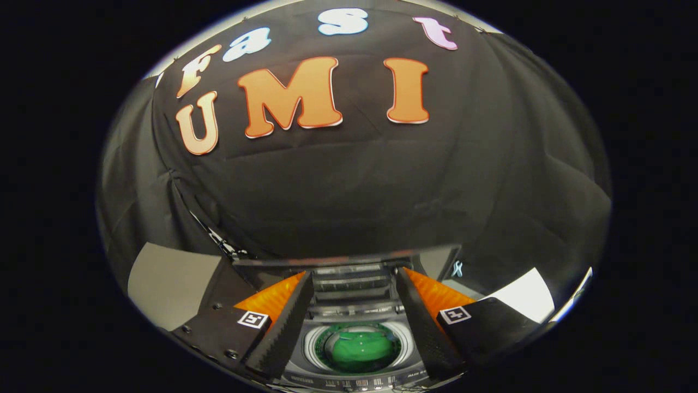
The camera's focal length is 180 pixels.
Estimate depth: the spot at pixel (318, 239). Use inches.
33.1 inches
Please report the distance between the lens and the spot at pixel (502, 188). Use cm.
67.1 centimetres
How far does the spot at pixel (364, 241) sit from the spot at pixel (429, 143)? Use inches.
23.5 inches
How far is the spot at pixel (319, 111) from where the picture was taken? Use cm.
53.4 centimetres
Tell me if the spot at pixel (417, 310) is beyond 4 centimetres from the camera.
Yes
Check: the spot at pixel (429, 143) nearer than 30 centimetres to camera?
No
